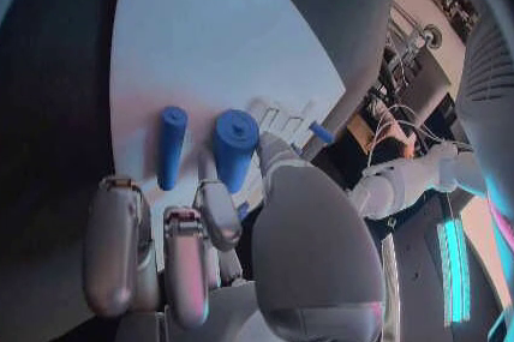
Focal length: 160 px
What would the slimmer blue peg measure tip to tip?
0.048 metres
